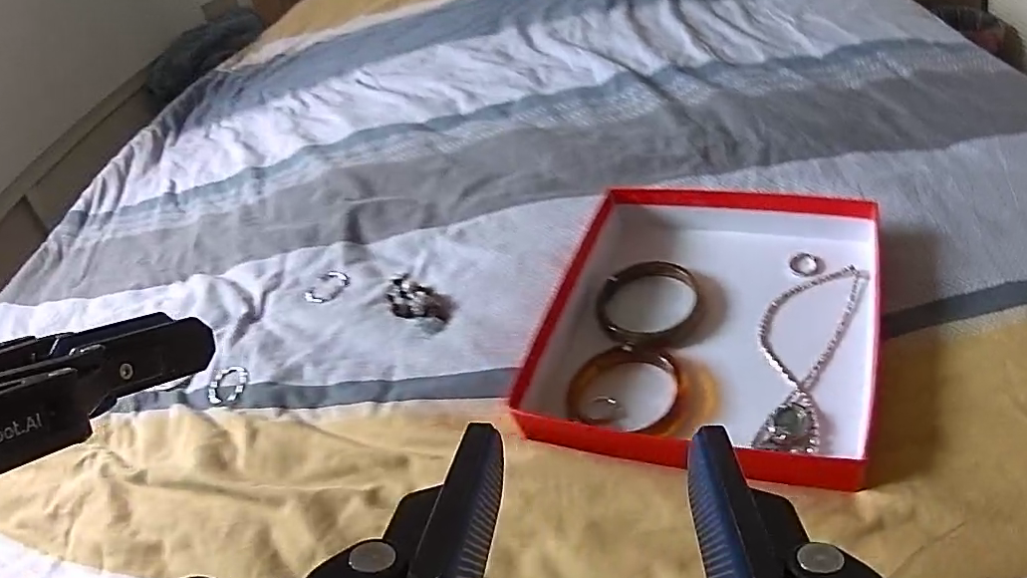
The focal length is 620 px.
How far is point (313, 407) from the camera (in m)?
0.423
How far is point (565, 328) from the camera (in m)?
0.413
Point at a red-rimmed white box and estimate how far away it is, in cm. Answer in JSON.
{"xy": [738, 245], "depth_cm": 45.1}
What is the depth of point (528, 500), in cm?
33.1
